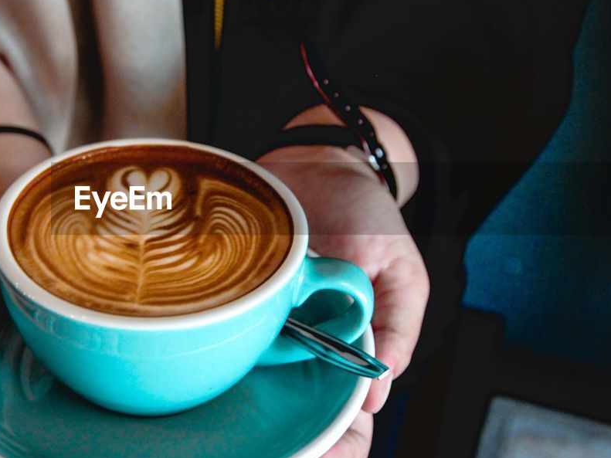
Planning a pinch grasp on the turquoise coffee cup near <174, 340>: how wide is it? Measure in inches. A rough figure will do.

Around 5in

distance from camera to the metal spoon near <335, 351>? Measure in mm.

Around 258mm

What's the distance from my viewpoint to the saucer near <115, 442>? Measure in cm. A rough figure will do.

Around 25cm

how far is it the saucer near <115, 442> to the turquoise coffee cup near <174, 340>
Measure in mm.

Around 50mm

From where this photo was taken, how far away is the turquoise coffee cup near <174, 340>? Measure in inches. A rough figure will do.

Around 9in

